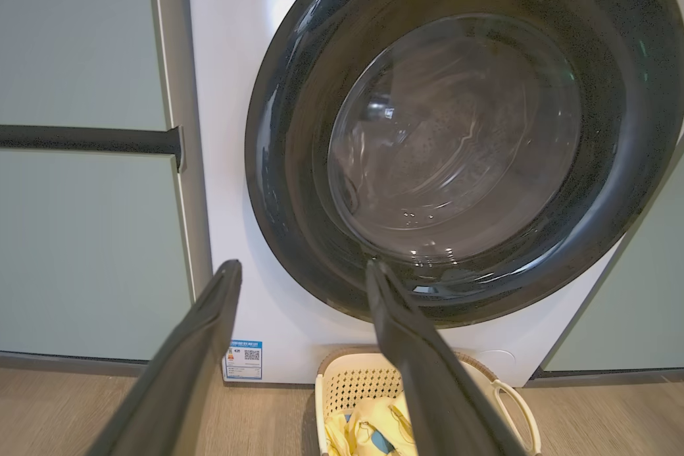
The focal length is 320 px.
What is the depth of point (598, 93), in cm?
32.1
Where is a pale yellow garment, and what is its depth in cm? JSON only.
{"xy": [354, 453], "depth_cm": 44.4}
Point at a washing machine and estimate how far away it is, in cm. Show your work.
Location: (442, 131)
Opposite edges: (206, 190), (654, 190)
Apparent size = 654 − 206 = 448 px
Actual size ≈ 52.4 cm
Distance = focal length × actual size / apparent size = 320 × 52.4 / 448 = 37.4 cm
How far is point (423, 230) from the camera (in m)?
0.443
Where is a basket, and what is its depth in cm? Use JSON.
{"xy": [357, 375], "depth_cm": 53.9}
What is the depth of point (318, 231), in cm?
40.6
